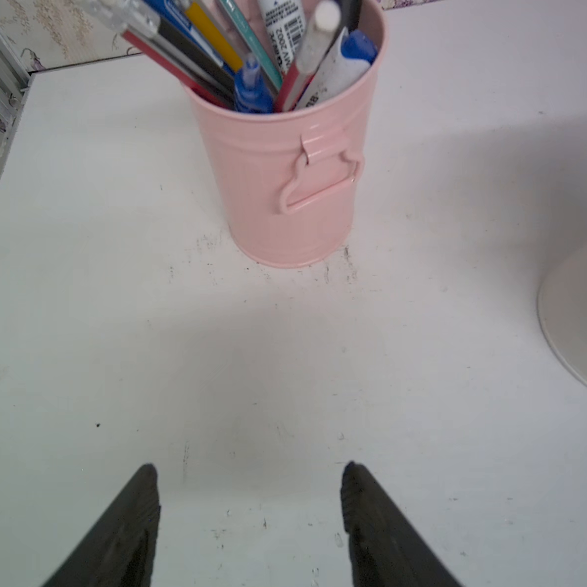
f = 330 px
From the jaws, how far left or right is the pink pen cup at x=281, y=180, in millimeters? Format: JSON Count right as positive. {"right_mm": 11}
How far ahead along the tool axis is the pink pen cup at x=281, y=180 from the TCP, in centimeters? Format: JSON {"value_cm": 9.7}
